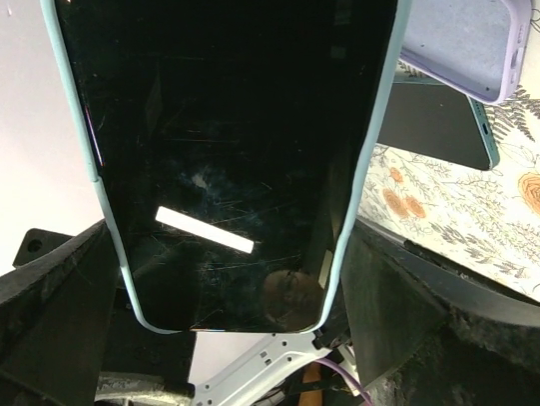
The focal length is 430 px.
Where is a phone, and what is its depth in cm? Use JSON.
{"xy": [226, 28], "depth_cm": 8.3}
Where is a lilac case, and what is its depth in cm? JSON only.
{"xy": [472, 8], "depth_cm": 23.6}
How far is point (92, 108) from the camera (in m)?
0.098
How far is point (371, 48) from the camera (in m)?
0.084
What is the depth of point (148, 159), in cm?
10.7
